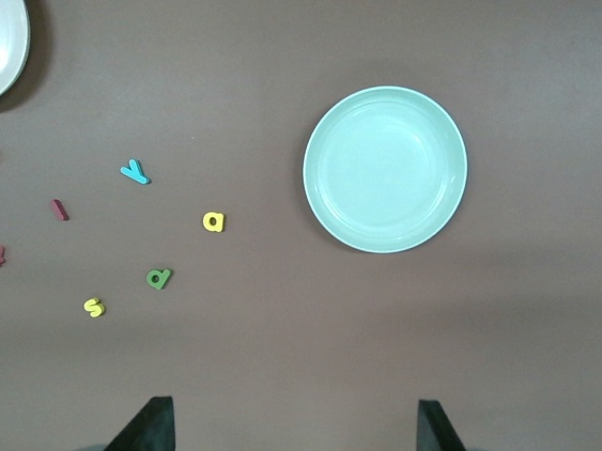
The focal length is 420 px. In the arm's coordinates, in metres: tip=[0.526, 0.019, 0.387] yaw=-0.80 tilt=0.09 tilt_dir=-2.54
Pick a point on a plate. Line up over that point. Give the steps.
Plate: at (384, 168)
Where the gripper would land: (319, 242)
Gap right in the image ≈ 0.082 m
Gap up in the image ≈ 0.095 m
Image right, in the arm's axes = (cos(yaw), sin(yaw)) = (cos(-0.80), sin(-0.80)) = (0.697, -0.717)
Image up, in the arm's axes = (-sin(yaw), cos(yaw)) = (0.717, 0.697)
Move = gap right × image right + gap up × image up = 0.082 × (0.697, -0.717) + 0.095 × (0.717, 0.697) = (0.125, 0.007) m
Goal = tip + move = (0.526, 0.019) + (0.125, 0.007) = (0.651, 0.026) m
Distance to move = √(0.125² + 0.007²) = 0.125 m
Already lined up (within 0.02 m)? 0.125 ≥ 0.02, so no
